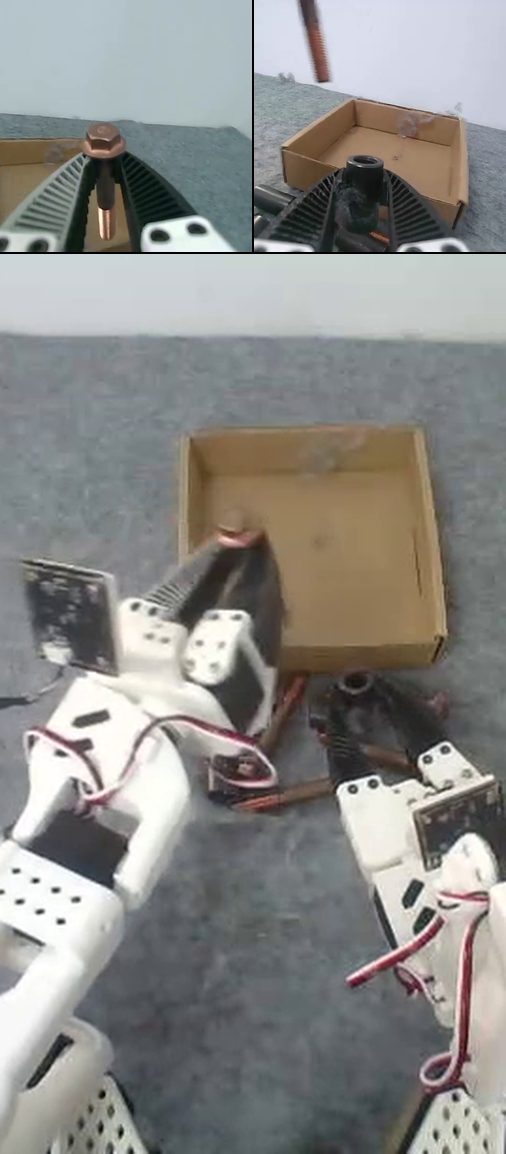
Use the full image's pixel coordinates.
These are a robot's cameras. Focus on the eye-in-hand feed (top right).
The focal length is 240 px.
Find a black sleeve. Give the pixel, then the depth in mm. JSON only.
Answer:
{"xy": [364, 173], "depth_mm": 114}

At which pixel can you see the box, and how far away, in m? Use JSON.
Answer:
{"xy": [427, 160], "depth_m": 0.305}

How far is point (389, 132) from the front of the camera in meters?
0.364

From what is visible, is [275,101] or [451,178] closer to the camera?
[451,178]

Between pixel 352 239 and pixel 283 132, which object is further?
pixel 283 132

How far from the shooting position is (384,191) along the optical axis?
120mm

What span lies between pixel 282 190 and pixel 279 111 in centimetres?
19.7

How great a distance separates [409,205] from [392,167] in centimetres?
18.9

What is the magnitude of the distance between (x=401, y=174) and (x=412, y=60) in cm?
25.2

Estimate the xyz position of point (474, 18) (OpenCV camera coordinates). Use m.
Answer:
(0.153, -0.173, 0.385)

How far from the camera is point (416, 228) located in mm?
84

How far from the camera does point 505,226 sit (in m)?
0.213

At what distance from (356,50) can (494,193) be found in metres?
0.360

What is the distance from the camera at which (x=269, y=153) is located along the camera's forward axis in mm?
279

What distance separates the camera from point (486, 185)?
0.868 feet

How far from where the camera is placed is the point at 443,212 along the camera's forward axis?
184mm

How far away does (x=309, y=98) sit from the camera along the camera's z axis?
1.523 feet

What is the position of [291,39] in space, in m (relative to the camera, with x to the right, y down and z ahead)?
(-0.196, -0.190, 0.523)

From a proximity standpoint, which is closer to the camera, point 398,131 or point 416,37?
point 398,131
